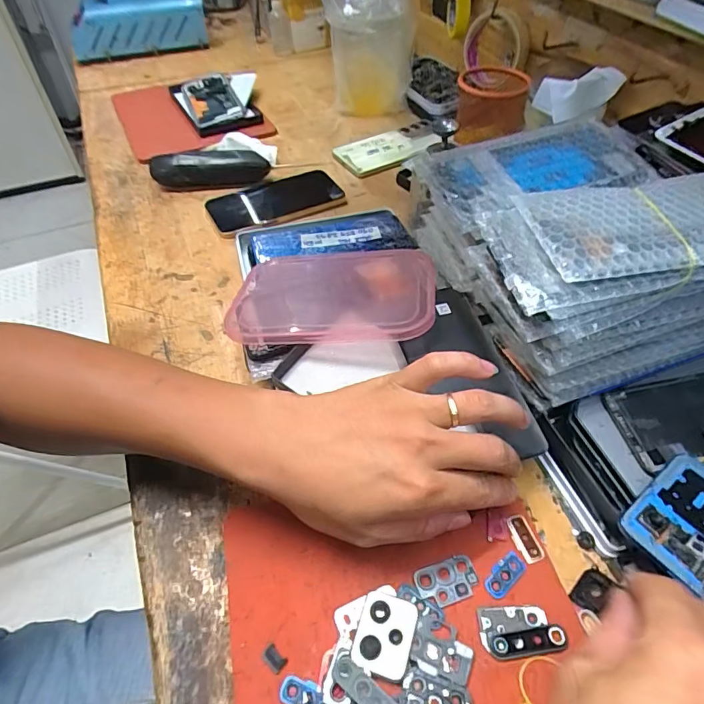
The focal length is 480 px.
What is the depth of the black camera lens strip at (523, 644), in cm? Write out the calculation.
Edges: (488, 649), (566, 636)
Physical size ~ 4.5 cm
Size in pixels = sqrt((566 - 488)**2 + (649 - 636)**2) = 79 px
Distance from the camera = focal length * physical size / size in pixels = 480 * 4.5 / 79 = 27.3 cm
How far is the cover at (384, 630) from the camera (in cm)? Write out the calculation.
Edges: (395, 596), (373, 675)
Physical size ~ 4.7 cm
Size in pixels = sqrt((395 - 373)**2 + (675 - 596)**2) = 82 px
Distance from the camera = focal length * physical size / size in pixels = 480 * 4.7 / 82 = 27.5 cm
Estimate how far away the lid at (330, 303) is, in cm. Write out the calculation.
Edges: (232, 300), (435, 295)
Physical size ~ 17.7 cm
Size in pixels = sqrt((435 - 232)**2 + (300 - 295)**2) = 203 px
Distance from the camera = focal length * physical size / size in pixels = 480 * 17.7 / 203 = 41.9 cm
